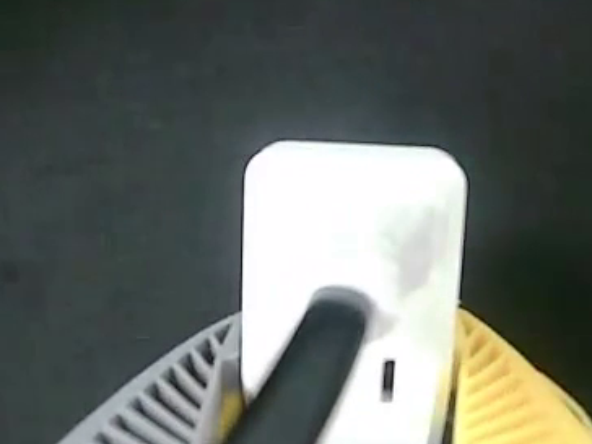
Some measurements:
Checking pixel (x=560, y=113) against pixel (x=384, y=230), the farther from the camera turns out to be pixel (x=560, y=113).
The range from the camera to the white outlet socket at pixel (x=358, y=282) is 0.10 m.
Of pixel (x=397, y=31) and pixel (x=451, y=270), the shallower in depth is pixel (x=451, y=270).
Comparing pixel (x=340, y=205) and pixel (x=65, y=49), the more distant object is pixel (x=65, y=49).
